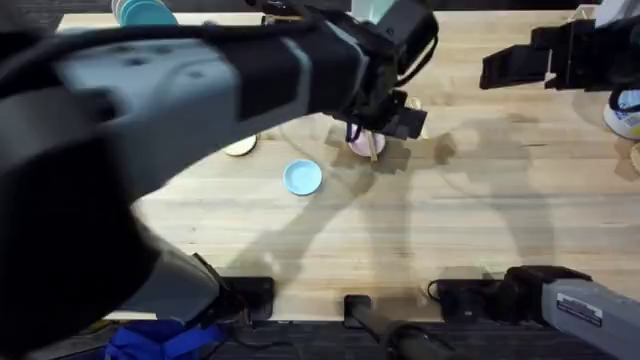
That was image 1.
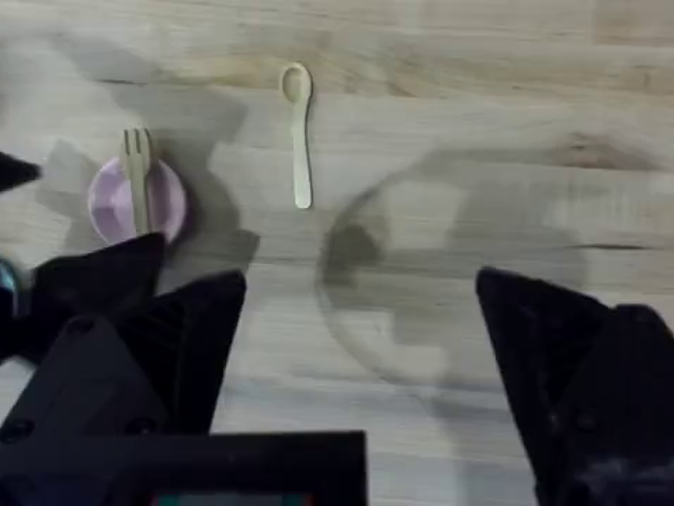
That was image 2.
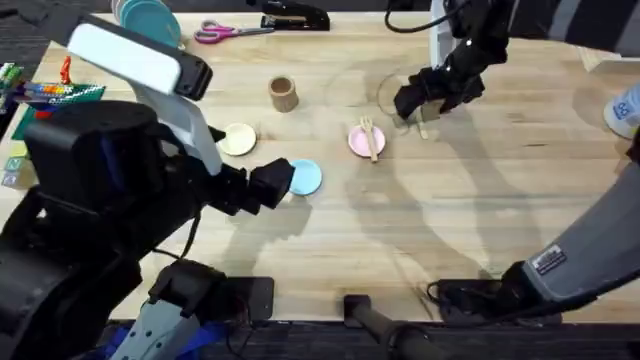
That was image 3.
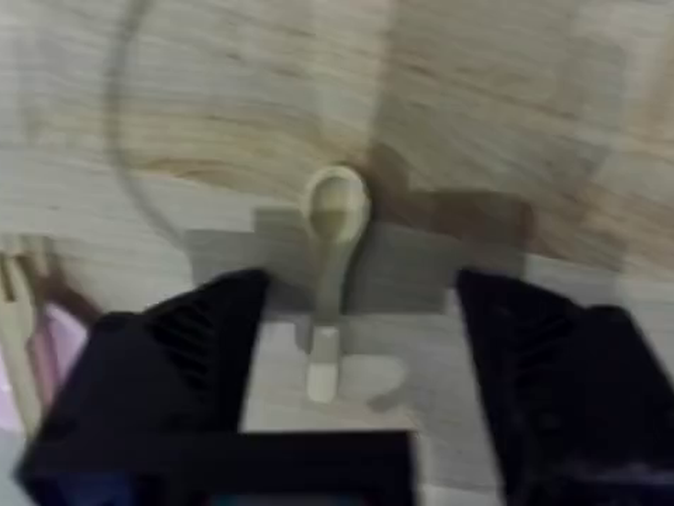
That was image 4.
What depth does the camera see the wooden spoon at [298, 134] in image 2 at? 39.6 centimeters
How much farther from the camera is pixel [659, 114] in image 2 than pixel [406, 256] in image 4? 16.8 centimeters
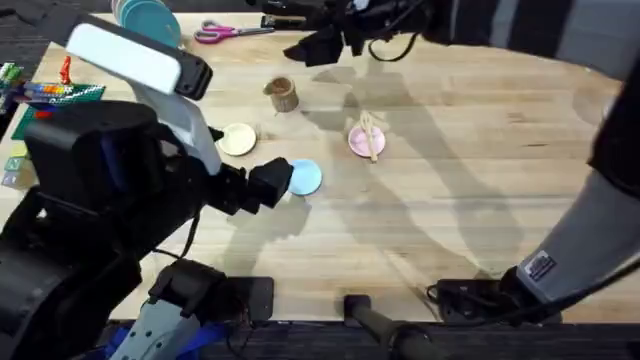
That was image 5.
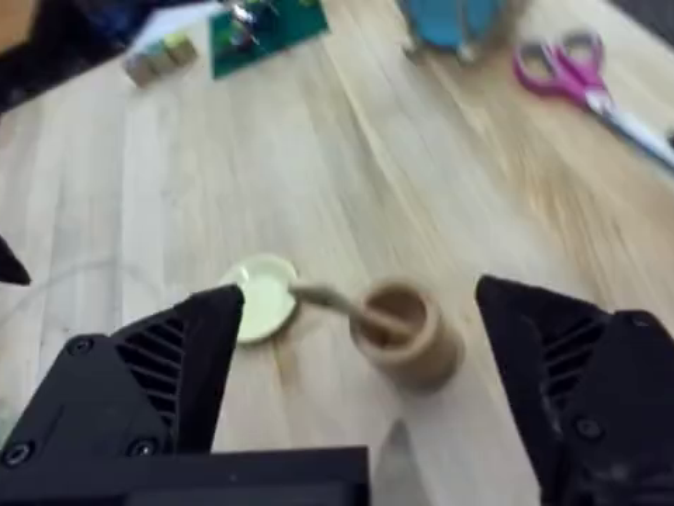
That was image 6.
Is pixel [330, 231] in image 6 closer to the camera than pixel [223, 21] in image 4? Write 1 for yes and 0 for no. 0
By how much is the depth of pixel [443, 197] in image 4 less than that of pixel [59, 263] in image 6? 37.0 centimeters
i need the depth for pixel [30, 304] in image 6 53.9 centimeters
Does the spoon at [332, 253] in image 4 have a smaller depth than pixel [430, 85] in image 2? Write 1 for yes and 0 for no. 1
